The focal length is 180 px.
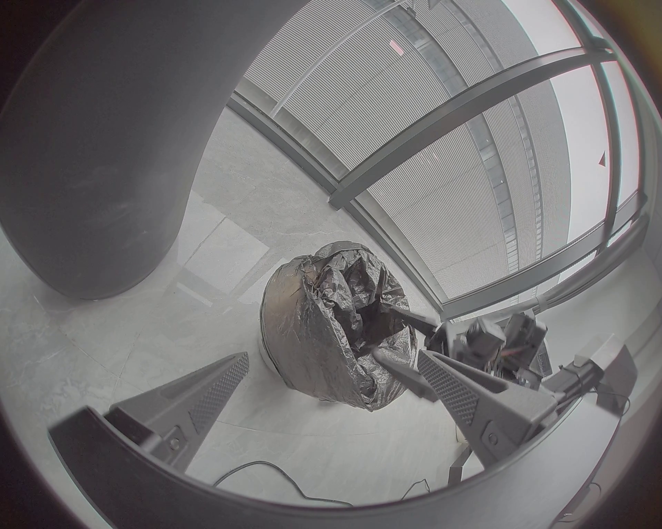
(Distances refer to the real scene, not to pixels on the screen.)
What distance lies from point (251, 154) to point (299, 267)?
589 mm

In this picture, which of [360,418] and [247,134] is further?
[247,134]

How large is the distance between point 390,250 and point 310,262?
0.905 m

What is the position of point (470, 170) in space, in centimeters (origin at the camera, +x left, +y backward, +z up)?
(-69.6, -68.4, 47.6)

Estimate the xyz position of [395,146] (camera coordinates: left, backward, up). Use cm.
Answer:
(-25.6, -60.7, 47.8)

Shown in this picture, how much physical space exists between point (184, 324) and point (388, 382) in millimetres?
332

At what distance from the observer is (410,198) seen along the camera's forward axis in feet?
2.874

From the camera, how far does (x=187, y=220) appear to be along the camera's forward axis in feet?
1.040

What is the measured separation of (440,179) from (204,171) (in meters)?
0.995

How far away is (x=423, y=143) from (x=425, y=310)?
1070 millimetres

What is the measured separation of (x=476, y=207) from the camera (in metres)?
0.816

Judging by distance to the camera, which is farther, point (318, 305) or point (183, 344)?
point (183, 344)

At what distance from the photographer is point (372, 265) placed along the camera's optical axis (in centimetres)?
27.8

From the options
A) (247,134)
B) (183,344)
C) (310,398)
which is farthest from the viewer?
(247,134)

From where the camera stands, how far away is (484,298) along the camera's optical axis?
1226mm

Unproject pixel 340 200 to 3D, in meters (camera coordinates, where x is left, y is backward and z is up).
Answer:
(-0.042, -0.784, 0.298)

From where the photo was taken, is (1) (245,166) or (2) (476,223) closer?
(1) (245,166)

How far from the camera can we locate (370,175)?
2.287ft

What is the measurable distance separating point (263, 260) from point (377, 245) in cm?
71.4

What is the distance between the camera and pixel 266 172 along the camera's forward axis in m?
0.569

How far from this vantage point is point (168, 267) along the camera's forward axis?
0.261 metres

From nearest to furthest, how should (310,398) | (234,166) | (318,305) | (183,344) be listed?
(318,305)
(183,344)
(310,398)
(234,166)

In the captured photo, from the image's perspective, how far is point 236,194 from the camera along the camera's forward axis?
1.446 ft
